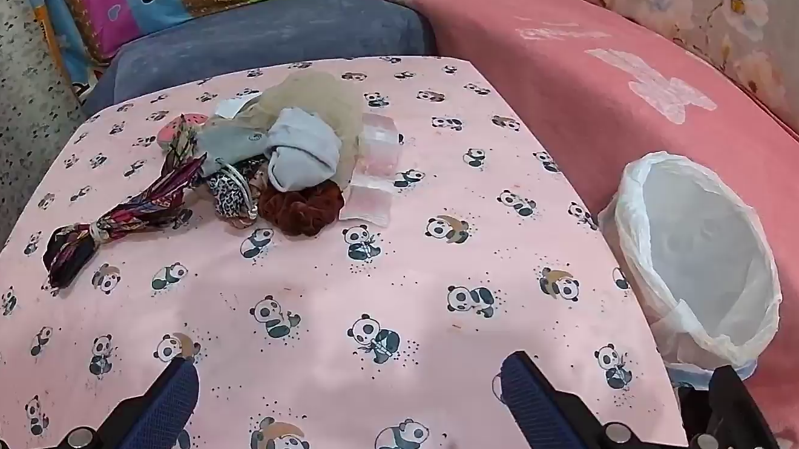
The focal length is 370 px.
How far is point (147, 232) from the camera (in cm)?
31.9
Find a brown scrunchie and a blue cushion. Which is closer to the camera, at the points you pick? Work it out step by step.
Brown scrunchie: at (306, 209), depth: about 29.5 cm
Blue cushion: at (273, 36), depth: about 67.8 cm
Depths: 29.5 < 67.8
Closer: brown scrunchie
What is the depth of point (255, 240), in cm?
30.3
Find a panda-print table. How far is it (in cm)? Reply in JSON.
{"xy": [345, 314], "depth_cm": 25.5}
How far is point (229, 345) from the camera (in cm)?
24.4
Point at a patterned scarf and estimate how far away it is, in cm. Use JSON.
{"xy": [127, 224], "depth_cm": 29.5}
